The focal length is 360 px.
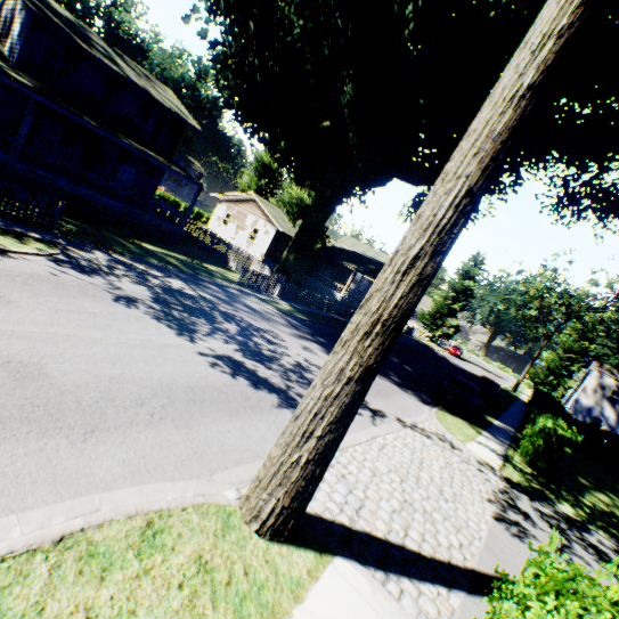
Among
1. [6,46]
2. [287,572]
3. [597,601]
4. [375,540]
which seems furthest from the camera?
[6,46]

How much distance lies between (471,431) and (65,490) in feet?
54.6

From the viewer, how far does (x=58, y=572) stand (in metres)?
3.40

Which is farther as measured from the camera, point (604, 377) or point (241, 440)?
point (604, 377)

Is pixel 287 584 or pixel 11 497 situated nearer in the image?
pixel 11 497

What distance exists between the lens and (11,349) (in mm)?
6096

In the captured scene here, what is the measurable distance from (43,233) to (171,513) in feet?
40.1

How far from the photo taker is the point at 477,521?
9.15 meters

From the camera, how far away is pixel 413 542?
22.8 feet

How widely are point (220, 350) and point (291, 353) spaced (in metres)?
4.00

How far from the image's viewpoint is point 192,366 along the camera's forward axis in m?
8.98

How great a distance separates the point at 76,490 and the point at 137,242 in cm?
1729

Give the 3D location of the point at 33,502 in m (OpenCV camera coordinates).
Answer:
(-3.09, 2.15, 3.98)

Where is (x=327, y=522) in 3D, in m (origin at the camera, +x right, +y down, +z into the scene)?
(0.29, 3.53, 6.17)

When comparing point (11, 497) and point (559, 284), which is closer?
point (11, 497)

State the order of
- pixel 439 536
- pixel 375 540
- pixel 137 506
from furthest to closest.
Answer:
pixel 439 536
pixel 375 540
pixel 137 506

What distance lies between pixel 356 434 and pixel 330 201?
19.5m

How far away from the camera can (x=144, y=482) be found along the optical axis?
4981 millimetres

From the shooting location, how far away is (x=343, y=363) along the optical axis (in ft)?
15.9

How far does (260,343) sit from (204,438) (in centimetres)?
709

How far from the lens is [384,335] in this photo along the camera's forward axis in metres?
4.78

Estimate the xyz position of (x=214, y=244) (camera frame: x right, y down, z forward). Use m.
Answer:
(-7.66, -5.25, 28.82)

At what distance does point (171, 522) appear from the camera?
4.54 metres
